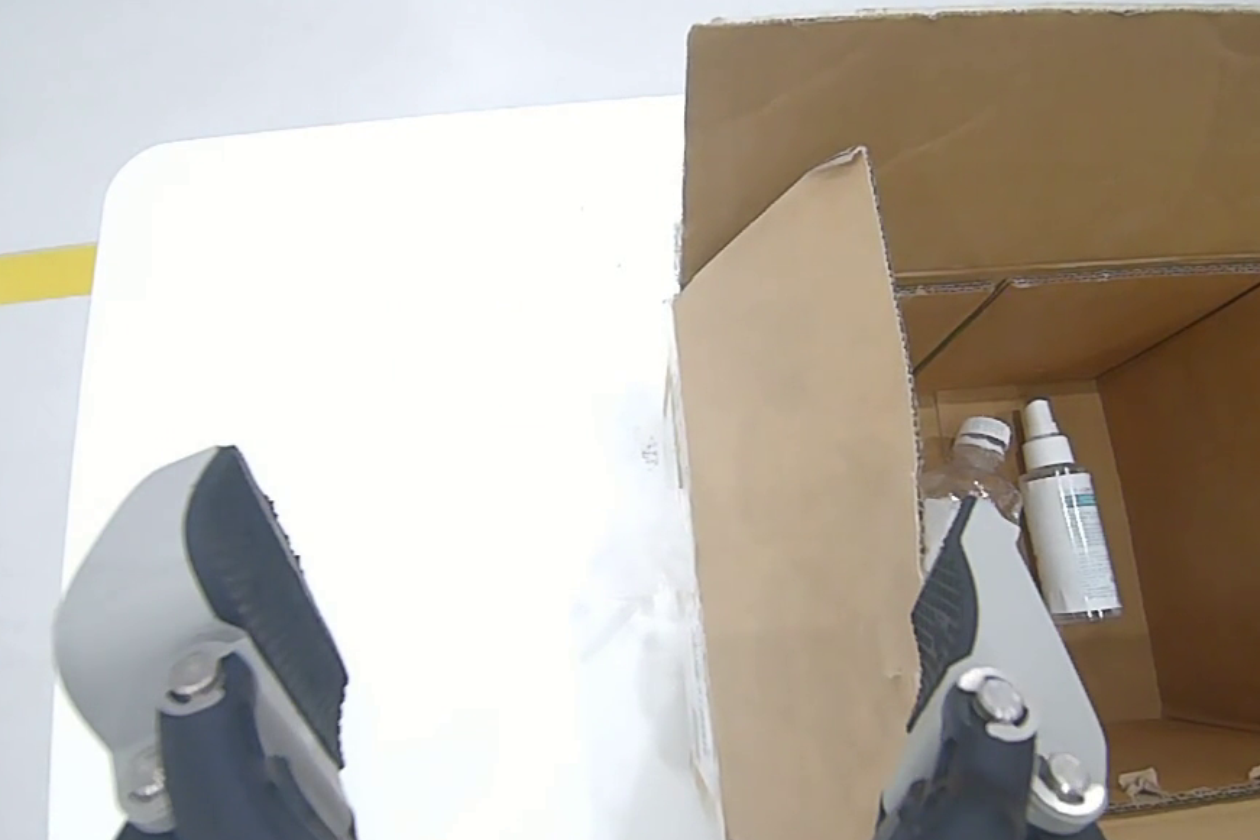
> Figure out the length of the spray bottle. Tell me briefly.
My estimate is 5.4 inches.
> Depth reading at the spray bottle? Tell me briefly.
About 16.3 inches from the camera.
